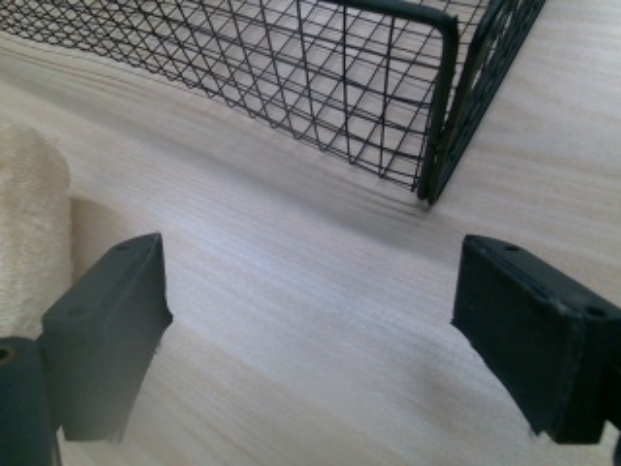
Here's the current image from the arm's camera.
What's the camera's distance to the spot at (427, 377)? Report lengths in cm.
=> I'd say 13.4 cm.
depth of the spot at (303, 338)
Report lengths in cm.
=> It's roughly 14.4 cm from the lens.
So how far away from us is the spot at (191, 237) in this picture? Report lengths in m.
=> It's roughly 0.167 m from the lens.
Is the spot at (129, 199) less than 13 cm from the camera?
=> no
